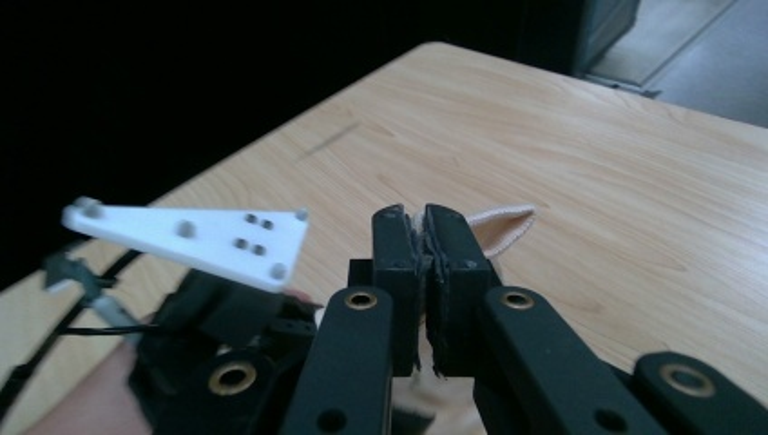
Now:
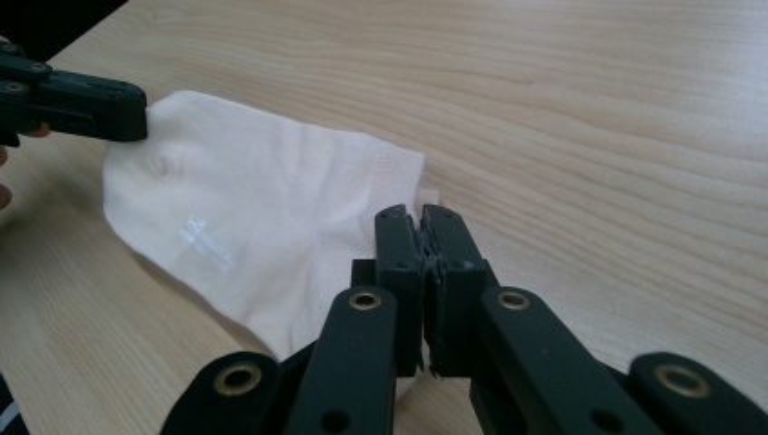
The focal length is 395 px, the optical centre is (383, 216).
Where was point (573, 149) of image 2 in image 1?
out of view
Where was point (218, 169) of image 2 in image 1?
out of view
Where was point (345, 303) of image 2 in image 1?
on the gripper
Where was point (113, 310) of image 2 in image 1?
out of view
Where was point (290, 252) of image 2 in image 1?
out of view
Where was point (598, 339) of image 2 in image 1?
out of view
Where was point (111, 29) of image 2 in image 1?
[200, 196]
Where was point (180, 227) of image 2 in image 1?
out of view
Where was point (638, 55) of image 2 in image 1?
out of view
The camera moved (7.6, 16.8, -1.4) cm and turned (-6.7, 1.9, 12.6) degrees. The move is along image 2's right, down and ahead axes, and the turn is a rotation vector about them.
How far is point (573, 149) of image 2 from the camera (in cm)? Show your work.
In image 1: out of view, so can't triangulate
Depth ≈ 16.5 cm
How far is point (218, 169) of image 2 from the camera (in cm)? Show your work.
In image 1: out of view, so can't triangulate
Depth ≈ 17.6 cm
